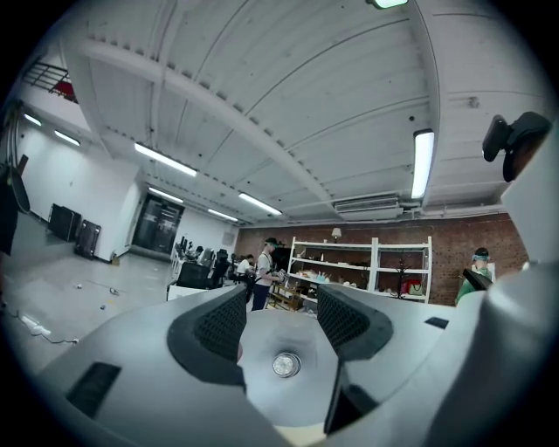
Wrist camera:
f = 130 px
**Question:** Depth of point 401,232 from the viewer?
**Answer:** Relative to the camera, point 401,232 sits at a depth of 214.3 centimeters.

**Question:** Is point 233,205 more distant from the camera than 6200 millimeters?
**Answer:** No

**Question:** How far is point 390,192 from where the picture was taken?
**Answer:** Along the camera's viewing axis, point 390,192 is 165.7 centimeters out.

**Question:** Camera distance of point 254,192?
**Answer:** The range from the camera to point 254,192 is 317.1 centimeters.

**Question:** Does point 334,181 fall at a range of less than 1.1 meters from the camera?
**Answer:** No

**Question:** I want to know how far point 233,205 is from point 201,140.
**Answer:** Point 233,205 and point 201,140 sit about 277.5 centimeters from each other.

